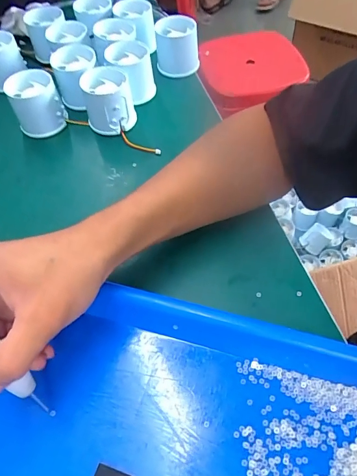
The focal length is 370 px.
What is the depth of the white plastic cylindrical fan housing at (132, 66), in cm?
45.3
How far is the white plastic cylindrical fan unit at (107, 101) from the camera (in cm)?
42.4
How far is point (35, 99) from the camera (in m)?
0.397
